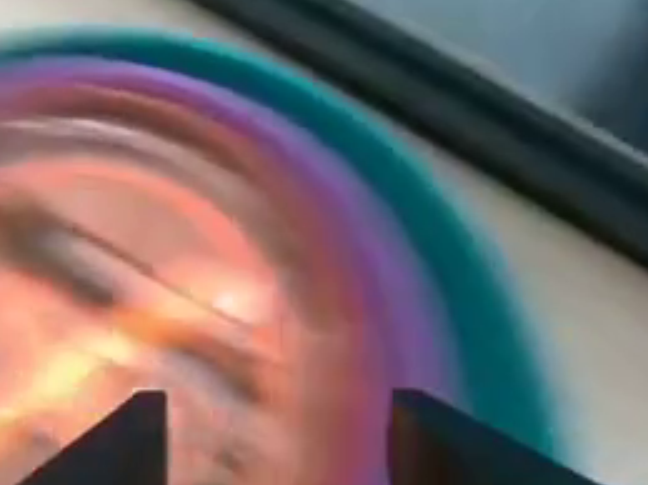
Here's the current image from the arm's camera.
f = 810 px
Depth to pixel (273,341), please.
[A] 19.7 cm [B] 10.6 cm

A

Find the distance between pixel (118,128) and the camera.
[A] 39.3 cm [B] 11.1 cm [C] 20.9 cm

C

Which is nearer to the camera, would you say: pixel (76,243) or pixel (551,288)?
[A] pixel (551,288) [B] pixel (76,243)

B

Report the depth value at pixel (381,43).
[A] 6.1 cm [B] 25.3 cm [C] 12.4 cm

B

